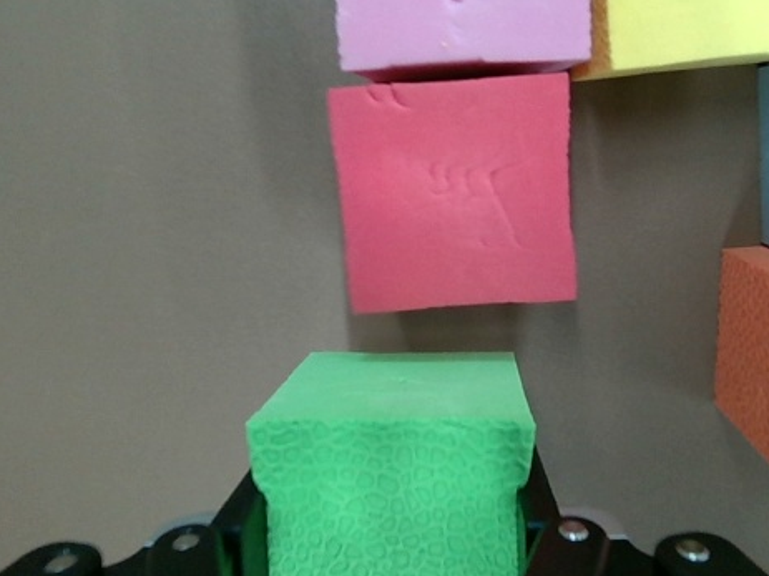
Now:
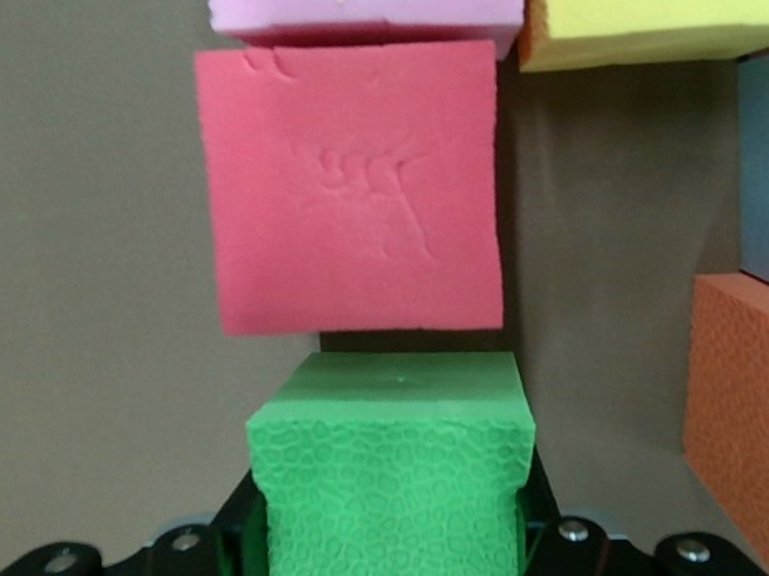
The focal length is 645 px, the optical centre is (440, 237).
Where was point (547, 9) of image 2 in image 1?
[610, 45]
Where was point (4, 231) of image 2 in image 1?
[133, 230]
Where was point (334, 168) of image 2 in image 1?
[441, 178]
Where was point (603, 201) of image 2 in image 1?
[644, 188]
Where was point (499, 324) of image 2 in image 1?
[573, 297]
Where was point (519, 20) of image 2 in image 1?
[587, 56]
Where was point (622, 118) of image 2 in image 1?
[659, 117]
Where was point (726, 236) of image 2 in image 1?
[749, 214]
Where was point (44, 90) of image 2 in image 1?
[163, 109]
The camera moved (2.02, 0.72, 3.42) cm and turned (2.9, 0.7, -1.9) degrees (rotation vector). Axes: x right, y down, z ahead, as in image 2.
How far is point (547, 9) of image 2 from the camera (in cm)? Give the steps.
Match in image 1: (610, 45)
Lens distortion: small
Corrected for the turn = (610, 45) rotated by (-2.9, -0.7, 1.9) degrees = (605, 86)
Disparity in y = 86 − 9 = 77 px
Pixels from centre = 86 − 237 = -151 px
Depth = (focal length × move down − pixels from centre × move ahead) ÷ disparity = (645 × 0.72 − (-151) × 3.42) ÷ 77 = (464.4 − (-516.42)) ÷ 77 = 980.82 ÷ 77 = 12.7 cm
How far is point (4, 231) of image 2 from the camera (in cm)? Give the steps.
Match in image 1: (133, 230)
Lens distortion: small
Corrected for the turn = (133, 230) rotated by (-2.9, -0.7, 1.9) degrees = (123, 252)
Disparity in x = 123 − 4 = 119 px
Pixels from centre = 123 − 440 = -317 px
Depth = (focal length × move right − pixels from centre × move ahead) ÷ disparity = (645 × 2.02 − (-317) × 3.42) ÷ 119 = (1302.9 − (-1084.14)) ÷ 119 = 2387.04 ÷ 119 = 20.1 cm
